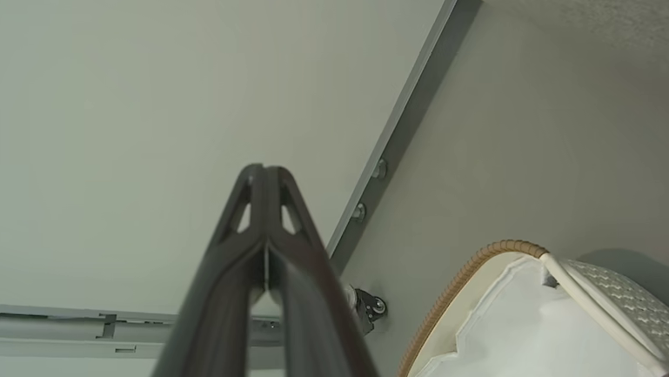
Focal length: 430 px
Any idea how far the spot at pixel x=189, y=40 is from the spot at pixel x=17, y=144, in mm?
approx 310 millimeters
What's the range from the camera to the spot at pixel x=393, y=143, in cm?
That's 88.0 centimeters.
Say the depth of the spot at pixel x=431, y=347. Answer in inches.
The depth is 21.1 inches.
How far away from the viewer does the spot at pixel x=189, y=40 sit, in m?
About 0.570 meters.
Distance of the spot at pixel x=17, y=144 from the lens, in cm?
Roughly 56.7 centimeters from the viewpoint.
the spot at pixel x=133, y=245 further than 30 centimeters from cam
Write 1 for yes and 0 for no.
1
